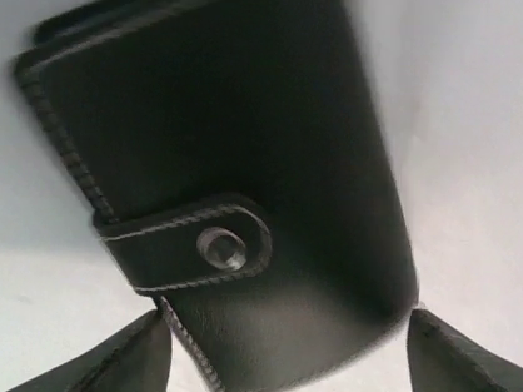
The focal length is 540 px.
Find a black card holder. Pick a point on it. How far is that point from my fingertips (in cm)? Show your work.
Where the fingertips would meet: at (287, 322), depth ≈ 14.9 cm
Black card holder: at (192, 80), depth ≈ 11.3 cm
Forward = object depth − fingertip depth = 11.3 − 14.9 = -3.6 cm
Right of the fingertips ≈ -2.0 cm
Down from the fingertips ≈ -5.5 cm
Straight-line distance = √(forward² + right² + down²) = √((-3.6)² + (-2.0)² + (-5.5)²) = 6.9 cm
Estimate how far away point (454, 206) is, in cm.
17.4
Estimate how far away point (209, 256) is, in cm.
12.9
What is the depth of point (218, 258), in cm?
13.0
